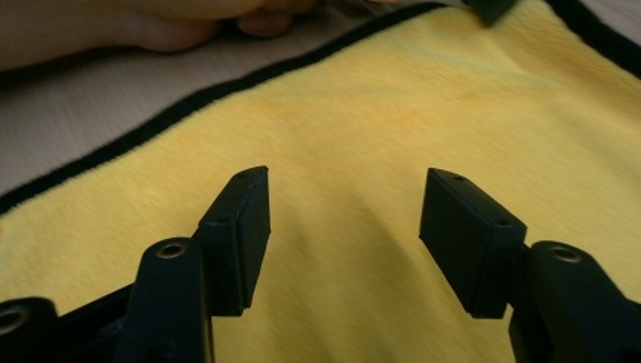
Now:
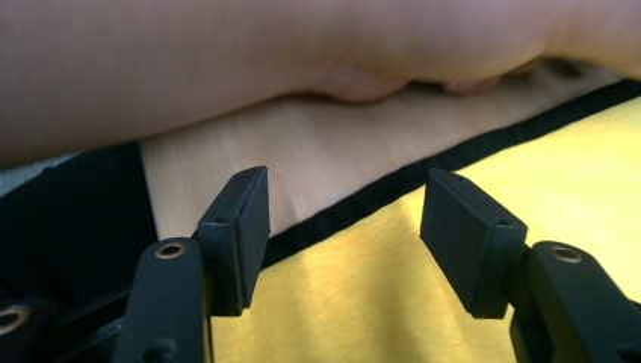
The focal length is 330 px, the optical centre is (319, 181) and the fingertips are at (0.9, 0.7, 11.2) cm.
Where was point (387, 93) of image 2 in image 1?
[194, 40]
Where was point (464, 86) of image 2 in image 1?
[253, 24]
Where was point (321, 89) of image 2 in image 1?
[124, 40]
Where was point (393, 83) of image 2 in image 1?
[188, 25]
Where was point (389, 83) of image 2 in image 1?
[181, 26]
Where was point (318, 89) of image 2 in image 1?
[121, 40]
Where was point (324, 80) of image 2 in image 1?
[119, 29]
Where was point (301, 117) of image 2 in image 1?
[126, 72]
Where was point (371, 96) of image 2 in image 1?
[177, 43]
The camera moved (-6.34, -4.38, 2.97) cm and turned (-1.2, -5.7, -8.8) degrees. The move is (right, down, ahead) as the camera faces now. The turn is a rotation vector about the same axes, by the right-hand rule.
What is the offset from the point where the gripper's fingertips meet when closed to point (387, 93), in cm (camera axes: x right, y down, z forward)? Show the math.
Match in image 1: (194, 40)
Lens distortion: small
Without the rotation = (194, 40) rotated by (1.2, 5.7, 8.8) degrees = (252, 21)
Parallax in x = 252 - 387 = -135 px
Pixels from centre = 252 - 319 = -67 px
Depth = (focal length × move right - pixels from centre × move ahead) / parallax = (330 × (-6.34) - (-67) × 2.97) / (-135) = (-2092.2 - (-198.99)) / (-135) = -1893.21 / (-135) = 14.0 cm
Right of the camera = (x - centre x) × depth / focal length = (387 - 319) × 14.0 / 330 = 2.9 cm
Down from the camera = (y - centre y) × depth / focal length = (93 - 181) × 14.0 / 330 = -3.7 cm
From the fingertips = (right, down, depth) - fingertips = (2.9, -3.7, 14.0) - (0.9, 0.7, 11.2) = (2.0, -4.4, 2.8) cm
Between the fingers? no
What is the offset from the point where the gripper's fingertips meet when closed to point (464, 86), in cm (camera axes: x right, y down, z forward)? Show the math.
Match in image 1: (253, 24)
Lens distortion: small
Without the rotation = (253, 24) rotated by (1.2, 5.7, 8.8) degrees = (311, 12)
Parallax in x = 311 - 464 = -153 px
Pixels from centre = 311 - 319 = -8 px
Depth = (focal length × move right - pixels from centre × move ahead) / parallax = (330 × (-6.34) - (-8) × 2.97) / (-153) = (-2092.2 - (-23.76)) / (-153) = -2068.44 / (-153) = 13.5 cm
Right of the camera = (x - centre x) × depth / focal length = (464 - 319) × 13.5 / 330 = 5.9 cm
Down from the camera = (y - centre y) × depth / focal length = (86 - 181) × 13.5 / 330 = -3.9 cm
From the fingertips = (right, down, depth) - fingertips = (5.9, -3.9, 13.5) - (0.9, 0.7, 11.2) = (5.0, -4.6, 2.3) cm
Between the fingers? no
